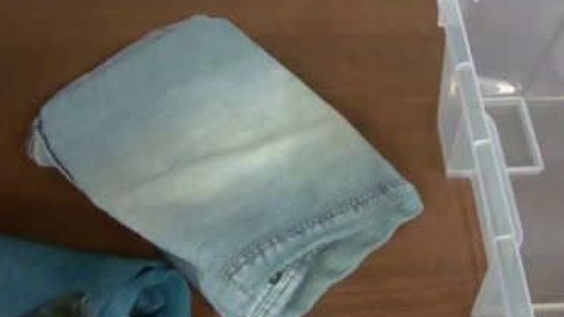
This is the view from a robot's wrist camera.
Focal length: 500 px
Distance of the spot at pixel <347, 184> from the lens (centimetres)? -> 34.2
Distance of the spot at pixel <20, 130> from the lens (centimetres)? -> 45.3
Distance of the spot at pixel <304, 19> from the lens (centimetres)? -> 48.6
Distance of the spot at pixel <413, 219> from the lens (centimetres)? -> 36.7
Distance of the spot at pixel <303, 285> from the lens (centimetres)? -> 33.7
